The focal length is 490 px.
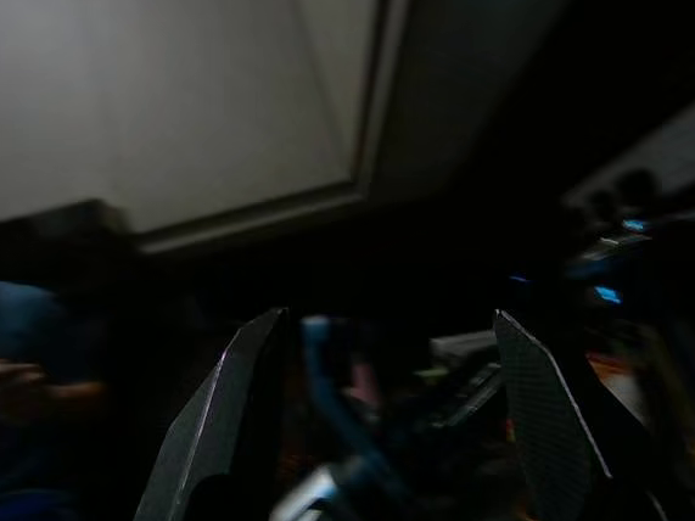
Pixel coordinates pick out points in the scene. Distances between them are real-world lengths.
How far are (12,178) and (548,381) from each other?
1096mm

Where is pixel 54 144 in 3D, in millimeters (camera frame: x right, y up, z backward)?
(-550, 218, -909)

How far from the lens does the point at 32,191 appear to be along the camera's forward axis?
95.5 cm

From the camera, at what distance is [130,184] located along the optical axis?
100.4cm

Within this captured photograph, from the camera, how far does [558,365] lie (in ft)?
0.260

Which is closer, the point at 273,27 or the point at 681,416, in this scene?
the point at 681,416

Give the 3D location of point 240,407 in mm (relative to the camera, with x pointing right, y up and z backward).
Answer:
(-15, -21, -71)

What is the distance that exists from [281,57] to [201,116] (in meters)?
0.193

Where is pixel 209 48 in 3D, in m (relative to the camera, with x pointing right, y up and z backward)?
(-0.247, 0.383, -0.869)

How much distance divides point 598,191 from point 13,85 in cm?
100.8

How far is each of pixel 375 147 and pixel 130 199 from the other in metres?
0.528

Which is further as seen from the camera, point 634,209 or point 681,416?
point 634,209

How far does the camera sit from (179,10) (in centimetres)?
83.0

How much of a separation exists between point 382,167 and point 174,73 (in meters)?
0.445

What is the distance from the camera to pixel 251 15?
0.841 metres

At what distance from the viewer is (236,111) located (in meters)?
0.954

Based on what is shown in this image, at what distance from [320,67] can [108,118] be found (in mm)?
406

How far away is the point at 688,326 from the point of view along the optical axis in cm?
39.2

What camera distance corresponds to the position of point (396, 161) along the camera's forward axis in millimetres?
1031

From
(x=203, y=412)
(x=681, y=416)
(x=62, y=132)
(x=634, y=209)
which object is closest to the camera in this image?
(x=203, y=412)

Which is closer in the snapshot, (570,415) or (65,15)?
(570,415)

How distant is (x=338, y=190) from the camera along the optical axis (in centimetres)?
117.0

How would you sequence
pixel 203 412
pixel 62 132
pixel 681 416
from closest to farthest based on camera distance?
pixel 203 412, pixel 681 416, pixel 62 132
